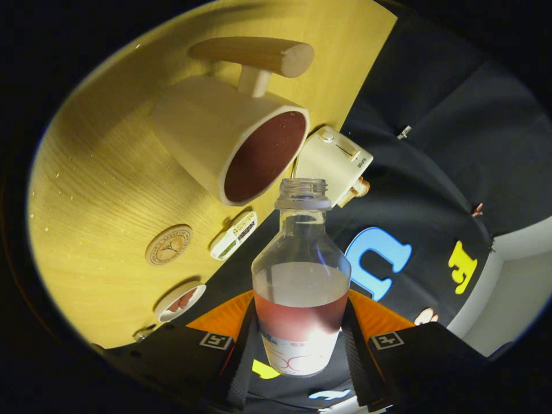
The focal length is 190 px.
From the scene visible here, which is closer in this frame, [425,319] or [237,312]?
[237,312]

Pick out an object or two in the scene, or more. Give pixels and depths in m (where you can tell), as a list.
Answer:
- wooden table [98, 190]
- cream cup [230, 144]: 0.082 m
- round wooden coaster [169, 245]: 0.236 m
- small white dish [180, 302]
- clear uncapped bottle [301, 270]
- small packet [234, 234]: 0.406 m

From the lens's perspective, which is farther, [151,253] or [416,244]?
[416,244]

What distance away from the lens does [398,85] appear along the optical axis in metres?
0.595

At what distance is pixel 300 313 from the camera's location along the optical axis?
0.086 meters

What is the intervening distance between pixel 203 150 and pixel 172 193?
0.466 feet

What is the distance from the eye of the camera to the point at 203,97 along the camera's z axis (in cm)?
9.1

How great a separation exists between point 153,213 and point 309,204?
0.606 ft

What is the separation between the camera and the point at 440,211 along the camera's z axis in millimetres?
755

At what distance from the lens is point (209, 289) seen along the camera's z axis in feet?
2.107

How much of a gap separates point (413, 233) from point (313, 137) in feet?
2.374

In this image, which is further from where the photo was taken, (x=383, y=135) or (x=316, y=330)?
(x=383, y=135)

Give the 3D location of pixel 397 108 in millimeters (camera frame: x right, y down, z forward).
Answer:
(594, -605, 697)

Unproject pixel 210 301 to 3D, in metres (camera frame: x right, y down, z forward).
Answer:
(-0.273, 0.417, 0.625)

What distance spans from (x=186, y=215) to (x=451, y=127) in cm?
118.1

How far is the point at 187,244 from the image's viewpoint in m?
0.277

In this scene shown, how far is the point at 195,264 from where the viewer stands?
35.3 centimetres

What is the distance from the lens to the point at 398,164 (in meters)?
0.834
